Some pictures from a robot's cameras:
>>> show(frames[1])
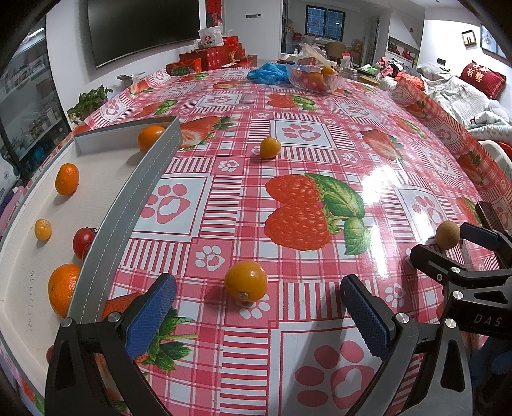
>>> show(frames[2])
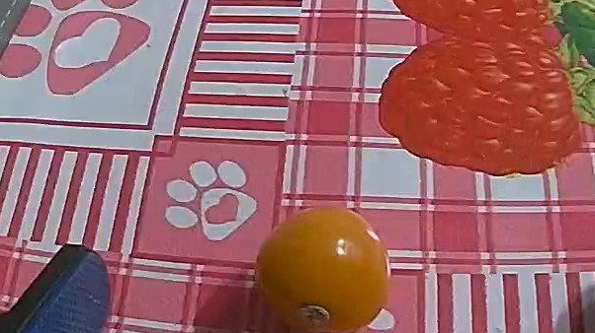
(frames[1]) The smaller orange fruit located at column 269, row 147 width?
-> 2.1 cm
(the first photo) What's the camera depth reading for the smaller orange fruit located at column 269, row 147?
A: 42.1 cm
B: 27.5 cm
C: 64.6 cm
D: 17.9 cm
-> D
